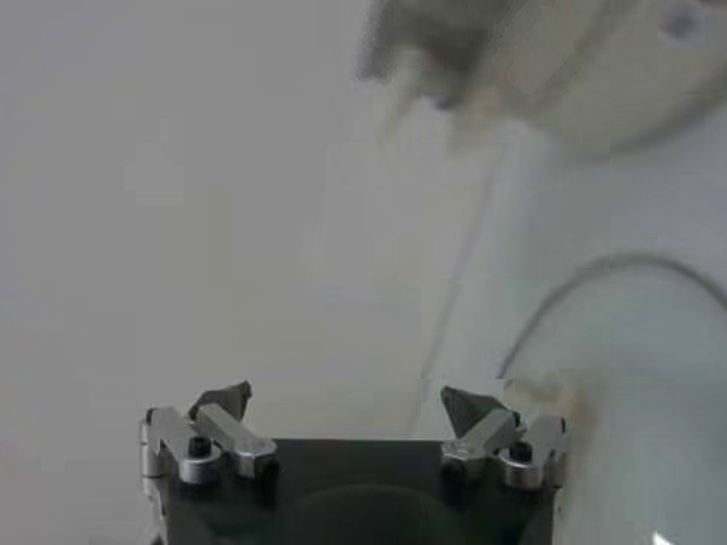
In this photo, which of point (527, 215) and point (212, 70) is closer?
point (527, 215)

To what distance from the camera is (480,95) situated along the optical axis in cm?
33.7

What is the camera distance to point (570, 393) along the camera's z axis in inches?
14.71

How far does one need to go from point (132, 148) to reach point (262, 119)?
196mm

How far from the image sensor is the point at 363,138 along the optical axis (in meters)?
0.71

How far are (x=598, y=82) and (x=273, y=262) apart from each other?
1.596 feet

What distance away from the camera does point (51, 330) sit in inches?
26.96

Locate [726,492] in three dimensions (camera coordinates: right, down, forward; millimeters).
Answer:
(171, 104, 241)

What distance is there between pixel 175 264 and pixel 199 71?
0.927 feet

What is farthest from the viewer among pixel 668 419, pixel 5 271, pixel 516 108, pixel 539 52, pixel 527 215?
pixel 5 271

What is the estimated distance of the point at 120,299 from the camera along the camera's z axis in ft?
2.27

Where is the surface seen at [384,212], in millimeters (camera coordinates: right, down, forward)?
(29, -87, 714)

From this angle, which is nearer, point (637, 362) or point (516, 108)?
point (637, 362)

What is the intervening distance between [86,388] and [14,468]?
166mm

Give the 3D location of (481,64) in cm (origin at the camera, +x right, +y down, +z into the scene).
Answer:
(7.5, -13.3, 31.7)

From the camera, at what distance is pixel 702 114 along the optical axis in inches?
12.68

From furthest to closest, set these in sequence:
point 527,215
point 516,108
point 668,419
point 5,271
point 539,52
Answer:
point 5,271 → point 527,215 → point 516,108 → point 539,52 → point 668,419

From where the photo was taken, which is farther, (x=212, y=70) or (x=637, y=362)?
(x=212, y=70)

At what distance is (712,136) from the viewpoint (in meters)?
0.31

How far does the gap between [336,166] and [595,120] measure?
16.03 inches

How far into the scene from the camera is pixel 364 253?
713 mm

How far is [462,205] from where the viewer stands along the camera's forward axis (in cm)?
72.1

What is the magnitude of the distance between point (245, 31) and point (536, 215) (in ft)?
1.61
